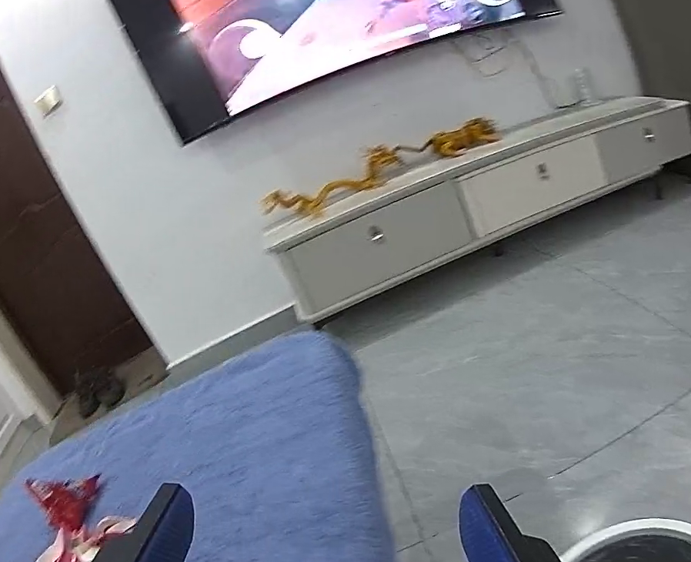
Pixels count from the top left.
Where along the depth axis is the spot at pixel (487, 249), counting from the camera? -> 1801 mm
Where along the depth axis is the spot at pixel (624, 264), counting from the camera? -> 1341 mm
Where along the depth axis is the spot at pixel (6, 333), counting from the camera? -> 2084 mm
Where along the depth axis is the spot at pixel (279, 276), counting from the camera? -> 1781 mm
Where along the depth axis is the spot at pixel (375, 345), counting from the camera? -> 1482 mm
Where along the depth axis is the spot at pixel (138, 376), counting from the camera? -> 2095 mm
